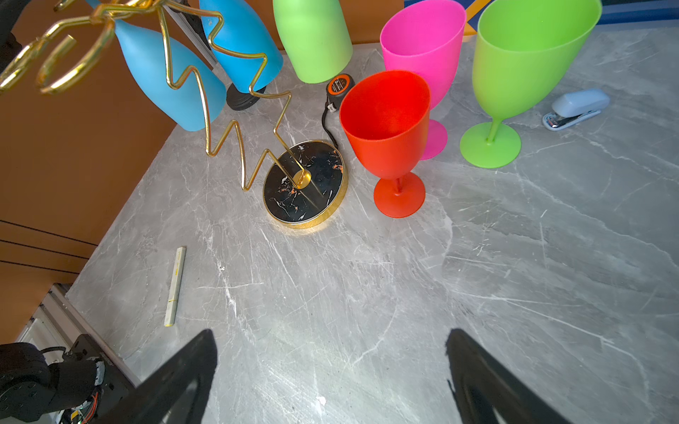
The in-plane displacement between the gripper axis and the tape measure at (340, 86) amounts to one centimetre to the right and eight centimetres up.
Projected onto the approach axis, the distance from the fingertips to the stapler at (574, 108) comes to twenty-five centimetres.
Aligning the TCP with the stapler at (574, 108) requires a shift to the right.
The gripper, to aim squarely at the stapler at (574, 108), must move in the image up.
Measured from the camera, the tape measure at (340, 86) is forty-five centimetres away.
